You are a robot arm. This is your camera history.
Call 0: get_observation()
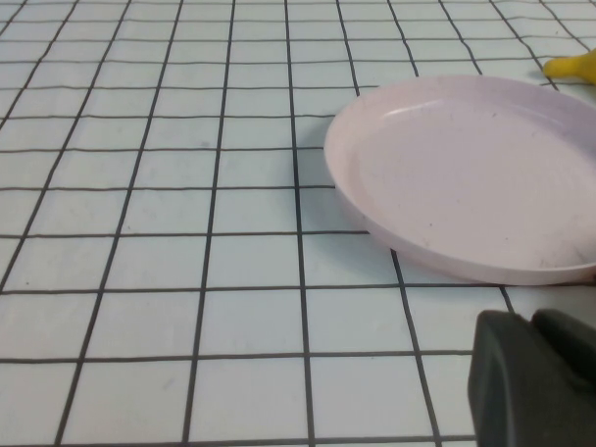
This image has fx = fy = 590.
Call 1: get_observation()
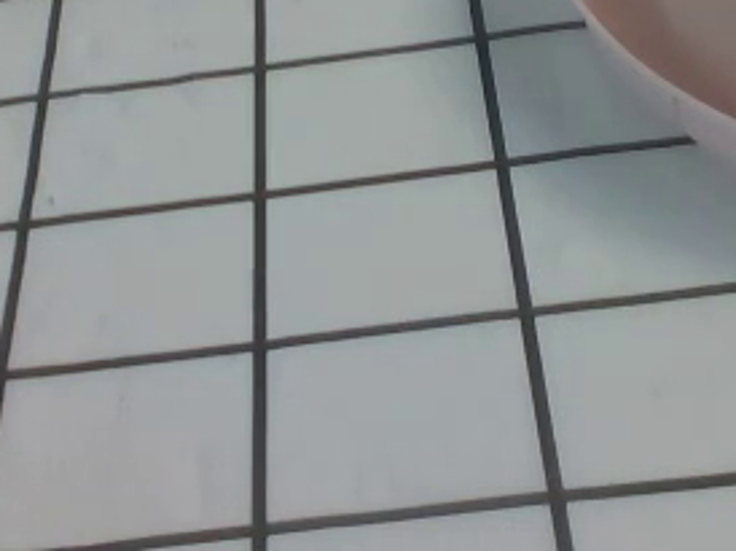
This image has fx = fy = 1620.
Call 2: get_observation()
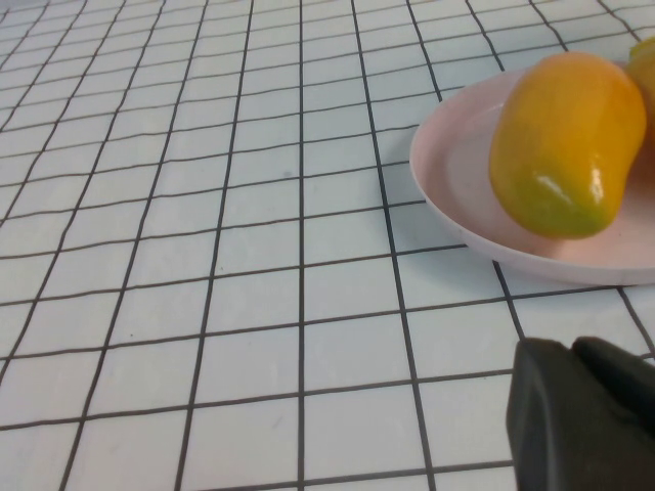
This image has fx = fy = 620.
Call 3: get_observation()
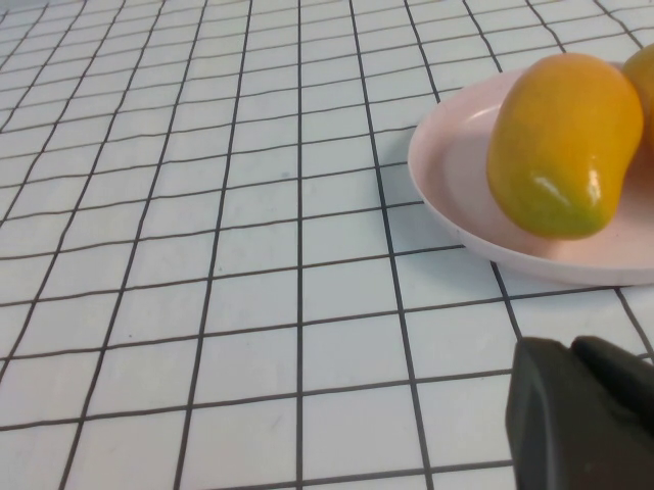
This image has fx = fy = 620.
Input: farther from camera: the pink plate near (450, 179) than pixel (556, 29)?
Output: Nope.
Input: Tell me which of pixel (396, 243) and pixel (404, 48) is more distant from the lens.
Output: Pixel (404, 48).
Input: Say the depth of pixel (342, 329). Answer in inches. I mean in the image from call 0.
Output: 10.3 inches.
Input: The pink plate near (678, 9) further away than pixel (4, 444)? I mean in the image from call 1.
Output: Yep.
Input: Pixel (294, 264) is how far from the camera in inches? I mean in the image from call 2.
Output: 12.6 inches.
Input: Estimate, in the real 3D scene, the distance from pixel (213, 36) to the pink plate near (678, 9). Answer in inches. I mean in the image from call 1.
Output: 3.9 inches.
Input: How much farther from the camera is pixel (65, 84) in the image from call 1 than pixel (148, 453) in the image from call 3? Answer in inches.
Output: 3.9 inches.
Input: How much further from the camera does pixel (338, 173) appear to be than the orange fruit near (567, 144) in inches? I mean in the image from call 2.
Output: 4.4 inches.
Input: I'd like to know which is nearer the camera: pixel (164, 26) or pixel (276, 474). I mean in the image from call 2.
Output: Pixel (276, 474).
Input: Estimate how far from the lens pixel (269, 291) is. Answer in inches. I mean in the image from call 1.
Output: 11.7 inches.
